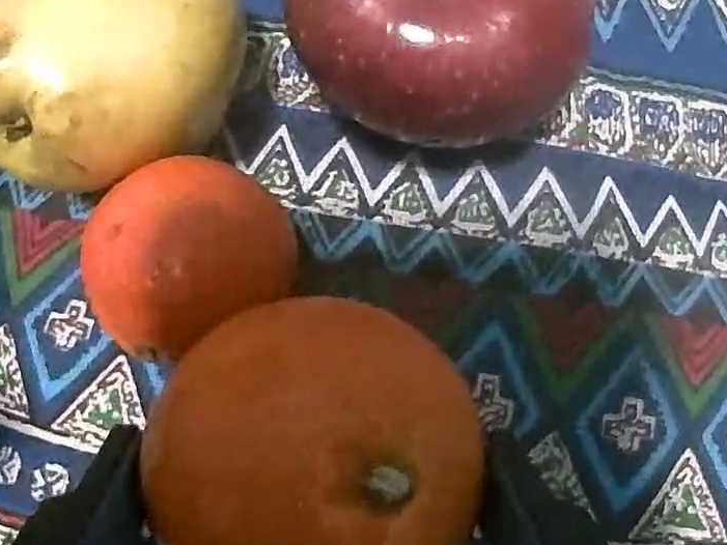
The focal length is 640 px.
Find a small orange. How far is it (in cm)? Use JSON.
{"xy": [190, 244], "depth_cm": 12.2}
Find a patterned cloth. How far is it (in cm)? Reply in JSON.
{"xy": [662, 290], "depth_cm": 14.9}
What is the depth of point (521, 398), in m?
0.14
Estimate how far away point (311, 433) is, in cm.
9.1
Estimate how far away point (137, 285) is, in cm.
12.3
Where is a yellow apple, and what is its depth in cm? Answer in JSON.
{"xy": [98, 61], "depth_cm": 11.4}
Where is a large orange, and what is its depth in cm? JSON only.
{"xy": [311, 450], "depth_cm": 9.0}
